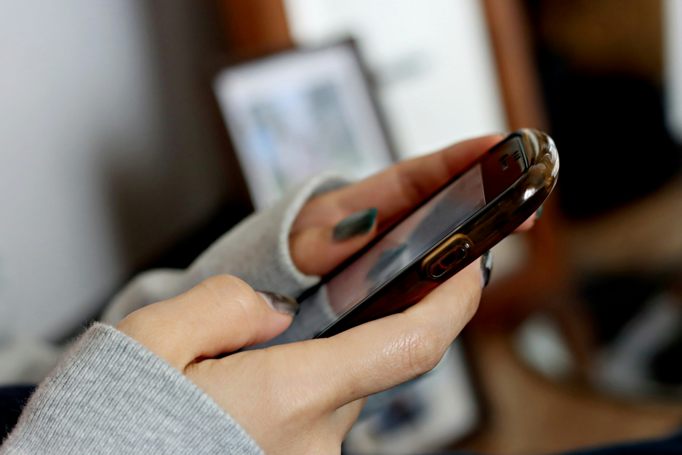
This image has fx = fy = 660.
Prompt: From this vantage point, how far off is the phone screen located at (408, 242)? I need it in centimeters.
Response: 22.2 centimeters

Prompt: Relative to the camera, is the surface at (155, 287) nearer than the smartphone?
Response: no

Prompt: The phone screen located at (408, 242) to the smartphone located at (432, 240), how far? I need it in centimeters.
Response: 1.7 centimeters

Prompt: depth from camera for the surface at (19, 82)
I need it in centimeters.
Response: 32.3 centimeters

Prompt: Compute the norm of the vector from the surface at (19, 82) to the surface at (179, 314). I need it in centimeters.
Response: 21.1 centimeters

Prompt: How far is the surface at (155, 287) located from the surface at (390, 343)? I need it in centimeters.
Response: 12.9 centimeters

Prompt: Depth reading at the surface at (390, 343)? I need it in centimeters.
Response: 17.8 centimeters

